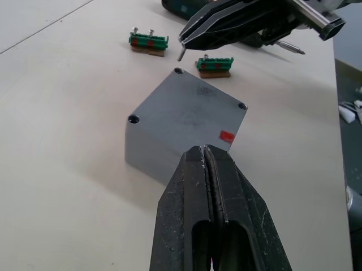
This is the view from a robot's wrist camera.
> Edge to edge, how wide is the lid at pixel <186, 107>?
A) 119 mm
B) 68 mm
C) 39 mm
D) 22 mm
B
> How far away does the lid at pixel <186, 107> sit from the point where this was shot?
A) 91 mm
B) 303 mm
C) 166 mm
C
